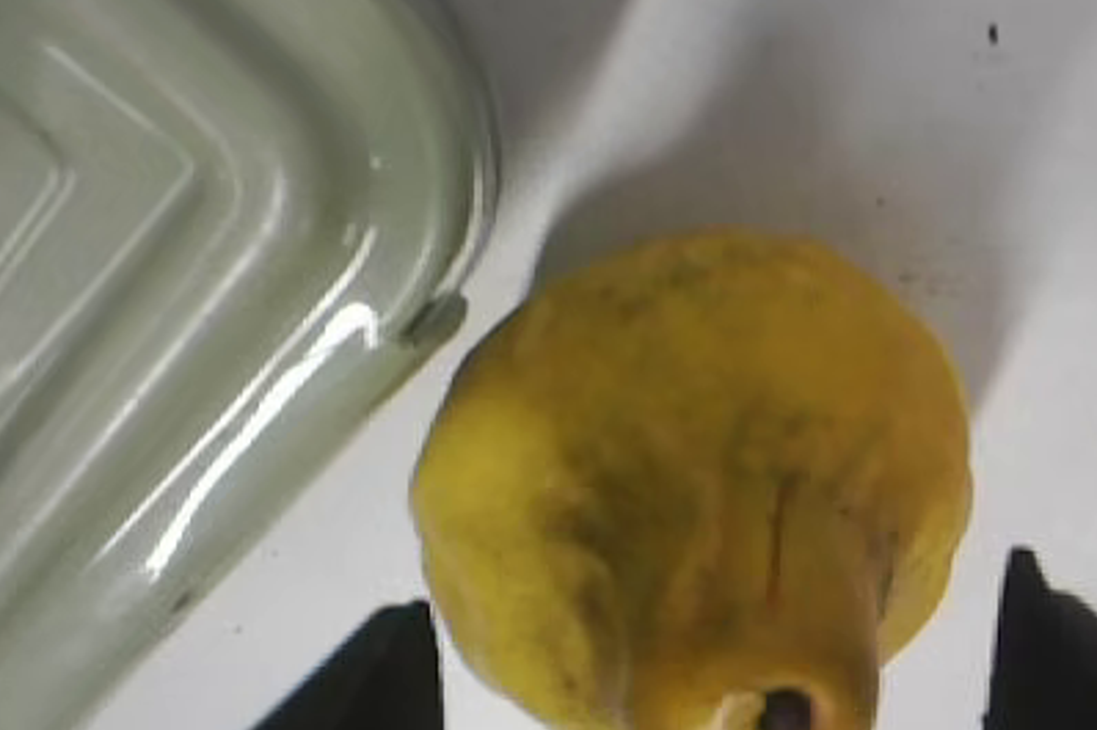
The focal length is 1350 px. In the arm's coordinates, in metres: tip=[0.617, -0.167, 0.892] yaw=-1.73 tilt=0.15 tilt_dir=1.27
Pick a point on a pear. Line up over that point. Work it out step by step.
Pear: pixel (665, 502)
Going straight down, the gripper lands at: (721, 647)
Error right in the image ≈ -0.009 m
Error up in the image ≈ 0.004 m
Image right, in the arm's axes = (cos(yaw), sin(yaw)) = (cos(-1.73), sin(-1.73)) = (-0.159, -0.987)
Image up, in the arm's axes = (-sin(yaw), cos(yaw)) = (0.987, -0.159)
Move = error right × image right + error up × image up = -0.009 × (-0.159, -0.987) + 0.004 × (0.987, -0.159) = (0.005, 0.008) m
Goal = tip + move = (0.617, -0.167) + (0.005, 0.008) = (0.622, -0.159) m
Length of the move = √(0.005² + 0.008²) = 0.009 m
Lined up already (within 0.02 m)? 0.009 < 0.02, so yes
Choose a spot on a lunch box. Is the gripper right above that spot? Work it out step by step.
Lunch box: pixel (86, 252)
Going straight down, the gripper lands at: (721, 647)
Error right in the image ≈ -0.070 m
Error up in the image ≈ 0.027 m
Image right, in the arm's axes = (cos(yaw), sin(yaw)) = (cos(-1.73), sin(-1.73)) = (-0.159, -0.987)
Image up, in the arm's axes = (-sin(yaw), cos(yaw)) = (0.987, -0.159)
Move = error right × image right + error up × image up = -0.070 × (-0.159, -0.987) + 0.027 × (0.987, -0.159) = (0.038, 0.065) m
Goal = tip + move = (0.617, -0.167) + (0.038, 0.065) = (0.655, -0.102) m
Length of the move = √(0.038² + 0.065²) = 0.075 m
Lined up (within 0.02 m)? 0.075 ≥ 0.02, so no
